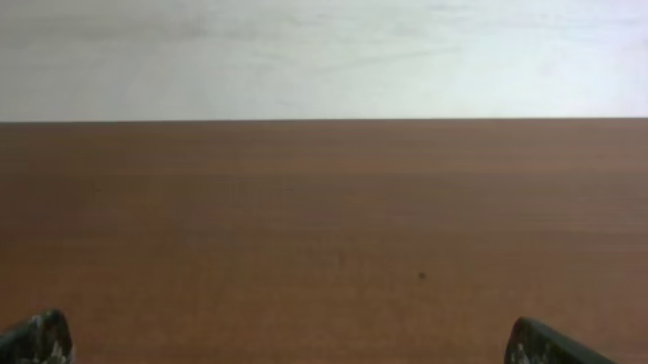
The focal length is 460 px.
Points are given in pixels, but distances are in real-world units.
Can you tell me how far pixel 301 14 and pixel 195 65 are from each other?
0.154 m

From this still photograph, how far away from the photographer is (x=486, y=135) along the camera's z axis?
1.909 ft

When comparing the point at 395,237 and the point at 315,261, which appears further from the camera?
the point at 395,237

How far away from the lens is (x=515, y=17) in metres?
0.559

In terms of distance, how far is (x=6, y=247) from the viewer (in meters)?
0.382

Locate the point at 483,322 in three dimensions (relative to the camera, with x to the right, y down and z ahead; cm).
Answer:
(10.9, 9.7, 31.9)

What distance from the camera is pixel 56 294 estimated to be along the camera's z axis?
33.5cm

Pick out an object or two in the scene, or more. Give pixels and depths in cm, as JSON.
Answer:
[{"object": "pale wall", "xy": [310, 9], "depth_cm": 55.2}]

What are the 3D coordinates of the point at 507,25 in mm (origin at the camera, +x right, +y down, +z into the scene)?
(224, -191, 565)

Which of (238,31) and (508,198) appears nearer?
(508,198)

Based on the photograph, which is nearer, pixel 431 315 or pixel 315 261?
pixel 431 315

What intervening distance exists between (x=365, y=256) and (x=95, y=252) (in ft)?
0.753

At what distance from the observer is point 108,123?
0.617 metres

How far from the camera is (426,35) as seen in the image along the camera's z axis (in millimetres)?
570

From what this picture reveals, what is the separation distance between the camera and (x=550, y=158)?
52.7cm

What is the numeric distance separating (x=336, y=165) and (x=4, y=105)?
0.484m

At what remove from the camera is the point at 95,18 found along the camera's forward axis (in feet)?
1.817

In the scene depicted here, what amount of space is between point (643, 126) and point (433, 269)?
42.3 cm
